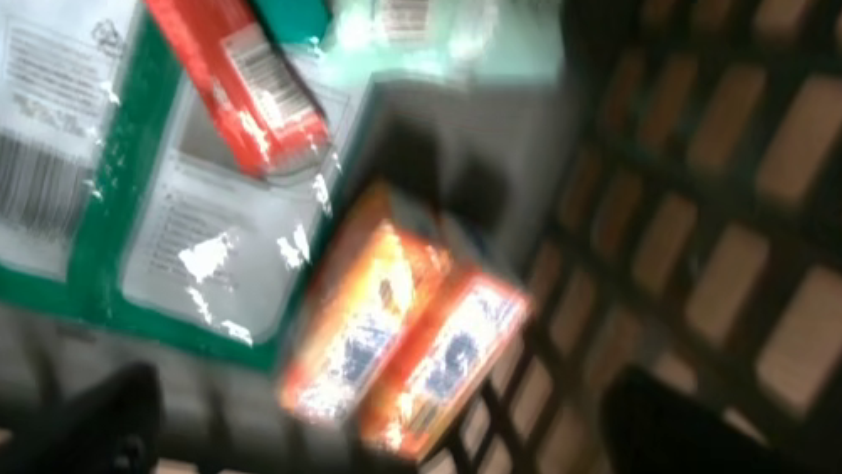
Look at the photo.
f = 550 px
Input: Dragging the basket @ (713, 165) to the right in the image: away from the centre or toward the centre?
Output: Away from the centre.
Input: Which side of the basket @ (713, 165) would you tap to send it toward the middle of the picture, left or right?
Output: Right.
